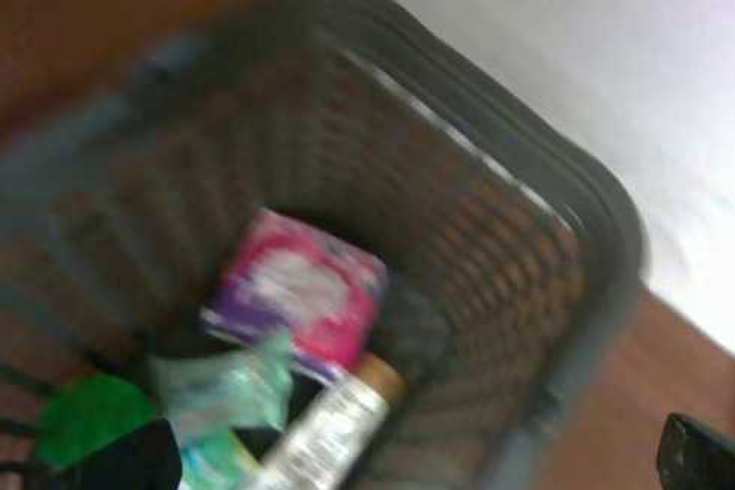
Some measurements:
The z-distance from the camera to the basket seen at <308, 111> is 40.5 cm.
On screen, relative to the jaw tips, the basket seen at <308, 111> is higher.
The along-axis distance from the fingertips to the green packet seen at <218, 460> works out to 22.0 cm.
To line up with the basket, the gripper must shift left.
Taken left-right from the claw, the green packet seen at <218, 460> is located 16.7 cm to the left.
